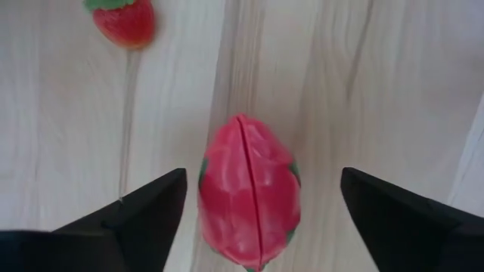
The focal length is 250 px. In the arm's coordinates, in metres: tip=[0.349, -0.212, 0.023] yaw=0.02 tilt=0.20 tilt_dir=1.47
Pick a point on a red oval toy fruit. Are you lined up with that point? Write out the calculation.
Red oval toy fruit: pixel (249, 192)
Where the gripper would land: (266, 181)
Gap right in the picture: about -0.009 m
Gap up in the picture: about 0.004 m
Picture right, in the arm's axes = (cos(yaw), sin(yaw)) = (cos(0.02), sin(0.02)) = (1.000, 0.020)
Picture up, in the arm's axes = (-sin(yaw), cos(yaw)) = (-0.020, 1.000)
Move = gap right * picture right + gap up * picture up = -0.009 * (1.000, 0.020) + 0.004 * (-0.020, 1.000) = (-0.009, 0.004) m
Goal = tip + move = (0.349, -0.212) + (-0.009, 0.004) = (0.340, -0.208) m
Length of the move = sqrt((-0.009)^2 + 0.004^2) = 0.010 m
Lined up (within 0.02 m)? 0.010 < 0.02, so yes
